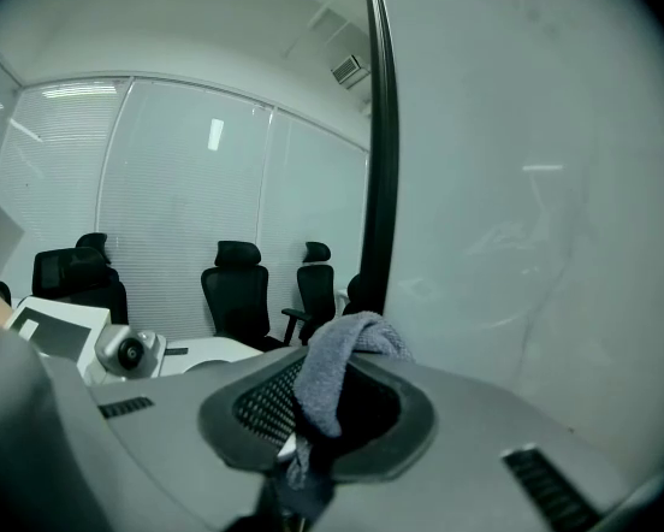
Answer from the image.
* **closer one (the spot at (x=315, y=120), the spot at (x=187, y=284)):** the spot at (x=187, y=284)
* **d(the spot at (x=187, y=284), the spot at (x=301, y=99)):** 1.79 m
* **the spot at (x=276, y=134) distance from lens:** 1.21 m
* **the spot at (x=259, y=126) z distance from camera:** 1.12 m
